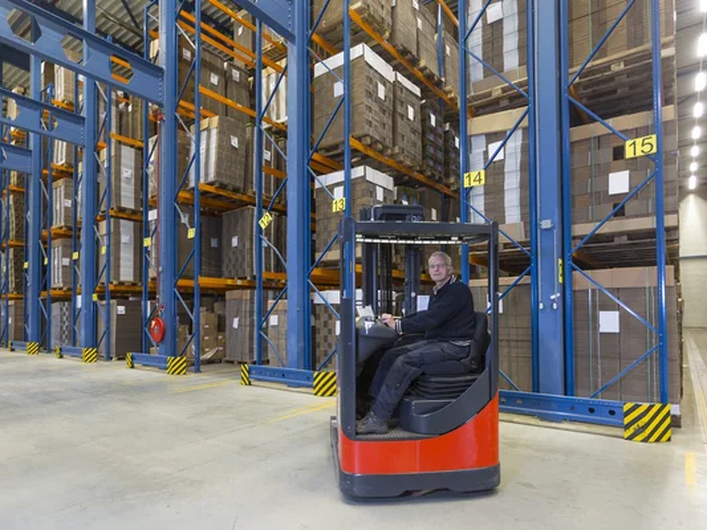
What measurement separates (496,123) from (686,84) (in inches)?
555

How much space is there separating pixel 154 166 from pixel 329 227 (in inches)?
183

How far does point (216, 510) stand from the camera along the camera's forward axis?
301cm

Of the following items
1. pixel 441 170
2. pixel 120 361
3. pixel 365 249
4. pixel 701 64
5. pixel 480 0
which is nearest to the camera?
pixel 365 249

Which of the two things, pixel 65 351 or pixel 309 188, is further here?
pixel 65 351

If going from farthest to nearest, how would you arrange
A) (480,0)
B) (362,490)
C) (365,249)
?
(480,0) → (365,249) → (362,490)

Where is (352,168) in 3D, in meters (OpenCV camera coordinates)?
(-0.02, -1.50, 7.57)

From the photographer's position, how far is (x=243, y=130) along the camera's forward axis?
9.52 metres

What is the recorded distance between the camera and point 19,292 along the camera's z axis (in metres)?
15.0

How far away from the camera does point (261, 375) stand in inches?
290

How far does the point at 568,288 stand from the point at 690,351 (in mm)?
9731

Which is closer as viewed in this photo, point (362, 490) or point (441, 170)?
point (362, 490)

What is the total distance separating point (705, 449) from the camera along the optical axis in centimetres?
405

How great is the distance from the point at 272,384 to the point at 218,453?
10.5 ft

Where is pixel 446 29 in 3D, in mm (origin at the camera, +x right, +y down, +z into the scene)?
(2049, -5188, 10613)

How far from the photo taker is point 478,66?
619 centimetres

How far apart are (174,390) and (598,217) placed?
6.10 meters

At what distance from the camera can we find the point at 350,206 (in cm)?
691

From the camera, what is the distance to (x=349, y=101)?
22.3 ft

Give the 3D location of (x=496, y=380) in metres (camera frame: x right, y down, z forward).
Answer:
(0.95, 0.77, 3.18)

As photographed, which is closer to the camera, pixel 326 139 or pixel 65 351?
pixel 326 139

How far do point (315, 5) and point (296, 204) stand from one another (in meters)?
3.23

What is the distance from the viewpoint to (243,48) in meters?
9.66
